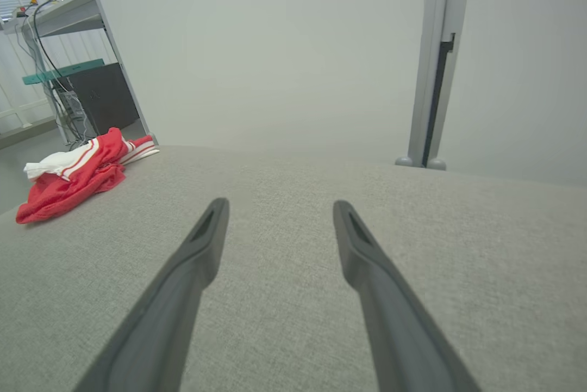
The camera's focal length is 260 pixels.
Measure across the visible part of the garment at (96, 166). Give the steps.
Actual size ≈ 22.7 cm
Edge pixels: (28, 196), (153, 142)
Size in pixels = sqrt((153 - 28)^2 + (196 - 142)^2) = 136 px
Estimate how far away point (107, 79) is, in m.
1.85
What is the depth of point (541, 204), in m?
0.26
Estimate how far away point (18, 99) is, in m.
2.23
